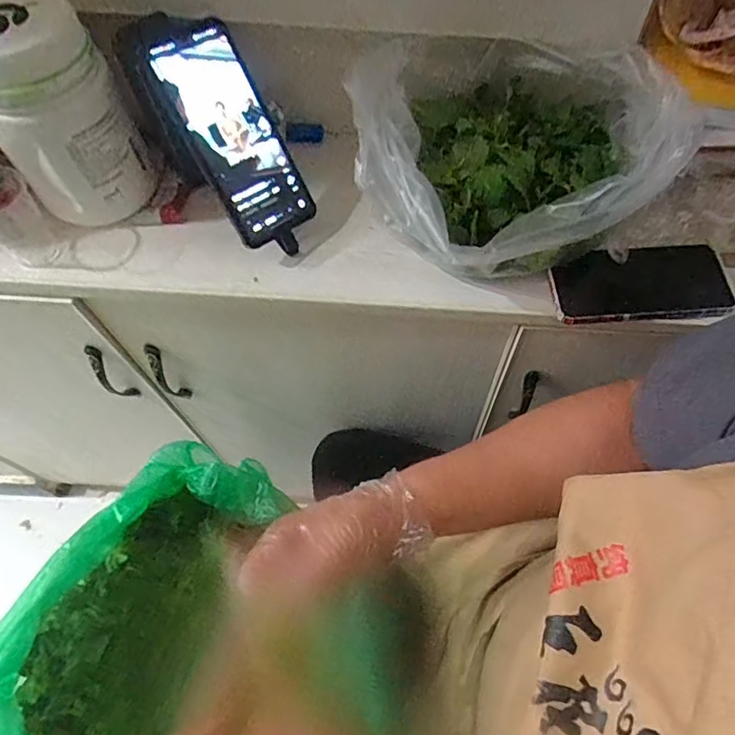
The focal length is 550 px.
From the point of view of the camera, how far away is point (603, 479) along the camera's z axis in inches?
12.39

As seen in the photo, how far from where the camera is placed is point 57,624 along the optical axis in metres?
0.58

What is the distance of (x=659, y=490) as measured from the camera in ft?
0.94

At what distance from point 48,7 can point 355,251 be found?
28.2cm

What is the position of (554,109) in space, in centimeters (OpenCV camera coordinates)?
(16.5, -21.9, 48.3)

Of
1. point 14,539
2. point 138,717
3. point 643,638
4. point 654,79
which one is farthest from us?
point 14,539

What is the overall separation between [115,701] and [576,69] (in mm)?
689

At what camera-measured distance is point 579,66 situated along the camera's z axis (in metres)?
0.45

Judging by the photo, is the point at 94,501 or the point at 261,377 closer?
the point at 261,377

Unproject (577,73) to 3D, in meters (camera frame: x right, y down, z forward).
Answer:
(0.172, -0.234, 0.453)

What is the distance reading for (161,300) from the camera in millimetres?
523

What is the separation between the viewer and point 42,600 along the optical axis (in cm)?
50.0

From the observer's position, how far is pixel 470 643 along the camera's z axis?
0.44 m

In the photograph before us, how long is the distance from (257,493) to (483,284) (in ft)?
1.01

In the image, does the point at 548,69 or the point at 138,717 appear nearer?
the point at 548,69

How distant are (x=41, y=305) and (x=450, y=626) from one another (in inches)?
19.08

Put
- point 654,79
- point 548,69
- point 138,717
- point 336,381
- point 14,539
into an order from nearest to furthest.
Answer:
point 654,79 → point 548,69 → point 138,717 → point 336,381 → point 14,539

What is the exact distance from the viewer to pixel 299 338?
578 mm

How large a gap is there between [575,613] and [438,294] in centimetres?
29.9

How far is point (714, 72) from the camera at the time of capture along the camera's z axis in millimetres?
438

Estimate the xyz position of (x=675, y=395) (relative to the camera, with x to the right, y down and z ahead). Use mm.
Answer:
(221, 21, 373)

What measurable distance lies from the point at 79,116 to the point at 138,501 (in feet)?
1.15

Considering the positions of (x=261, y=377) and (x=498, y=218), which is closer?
(x=498, y=218)
